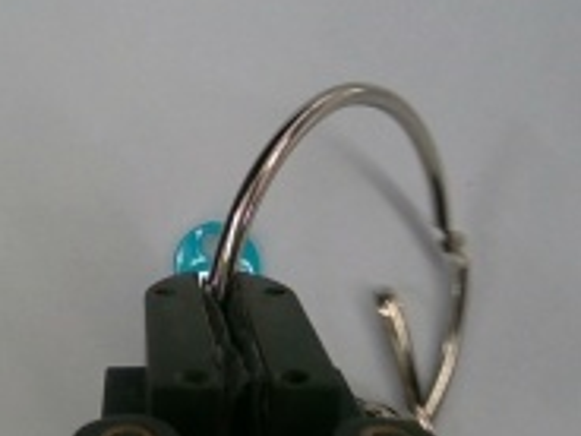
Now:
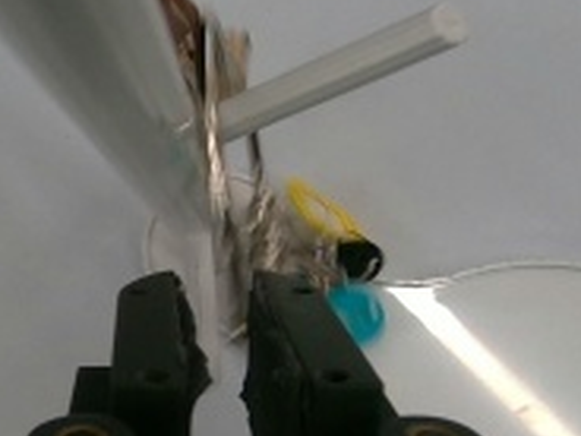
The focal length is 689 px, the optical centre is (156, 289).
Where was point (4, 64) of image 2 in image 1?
out of view
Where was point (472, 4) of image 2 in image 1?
out of view
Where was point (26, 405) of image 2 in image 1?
out of view
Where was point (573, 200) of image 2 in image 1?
out of view
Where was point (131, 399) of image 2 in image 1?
on the gripper
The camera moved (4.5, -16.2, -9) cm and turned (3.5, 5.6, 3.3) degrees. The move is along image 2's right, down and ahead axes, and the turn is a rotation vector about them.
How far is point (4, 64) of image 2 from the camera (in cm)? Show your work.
In image 1: out of view, so can't triangulate
Depth ≈ 30.0 cm
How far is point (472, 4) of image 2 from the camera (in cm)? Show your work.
In image 1: out of view, so can't triangulate
Depth ≈ 26.3 cm
